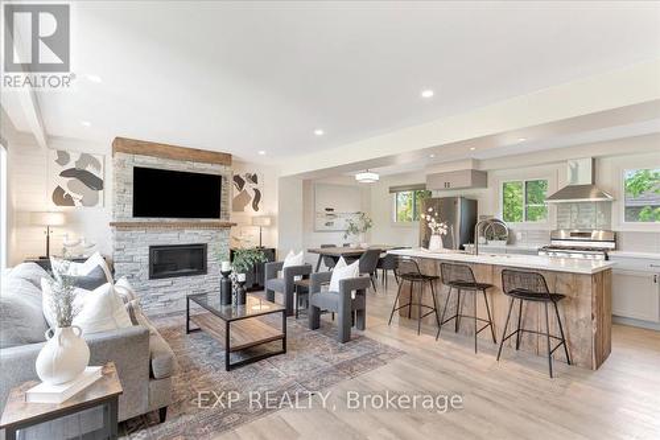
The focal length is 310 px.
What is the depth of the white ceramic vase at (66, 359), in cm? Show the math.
Edges: (61, 326), (61, 384)
Actual size ≈ 28.9 cm
Size in pixels = 384 − 326 = 58 px
Depth = focal length × actual size ÷ size in pixels = 310 × 28.9 ÷ 58 = 154.5 cm
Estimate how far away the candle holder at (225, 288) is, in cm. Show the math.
Edges: (225, 271), (225, 305)
Actual size ≈ 38.7 cm
Size in pixels = 305 − 271 = 34 px
Depth = focal length × actual size ÷ size in pixels = 310 × 38.7 ÷ 34 = 352.9 cm
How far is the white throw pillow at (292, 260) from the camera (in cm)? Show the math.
Edges: (283, 260), (304, 260)
Actual size ≈ 33.0 cm
Size in pixels = 304 − 283 = 21 px
Depth = focal length × actual size ÷ size in pixels = 310 × 33.0 ÷ 21 = 487.1 cm
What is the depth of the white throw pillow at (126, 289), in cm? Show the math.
Edges: (121, 277), (137, 302)
Actual size ≈ 31.4 cm
Size in pixels = √((137 − 121)² + (302 − 277)²) = 30 px
Depth = focal length × actual size ÷ size in pixels = 310 × 31.4 ÷ 30 = 324.5 cm
